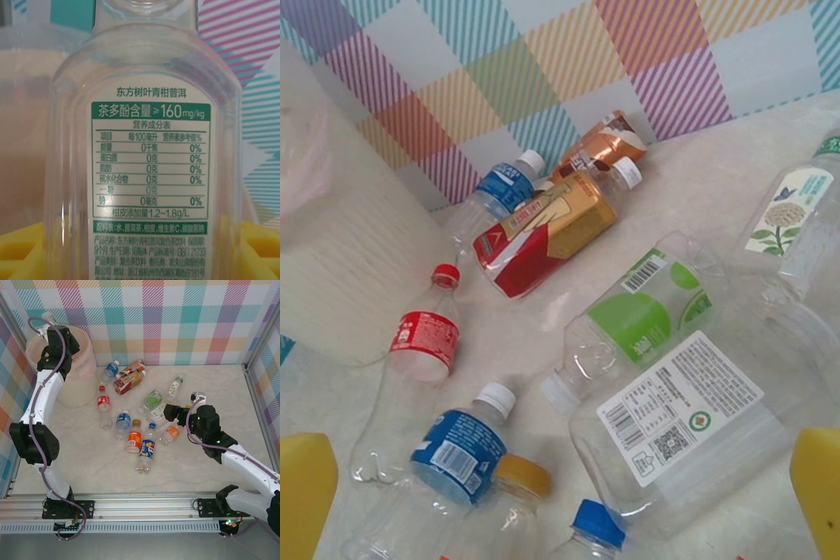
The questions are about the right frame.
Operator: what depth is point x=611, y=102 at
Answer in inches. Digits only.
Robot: 20.8
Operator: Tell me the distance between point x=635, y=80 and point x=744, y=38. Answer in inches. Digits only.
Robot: 4.5
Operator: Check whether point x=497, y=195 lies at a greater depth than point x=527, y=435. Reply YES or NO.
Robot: YES.
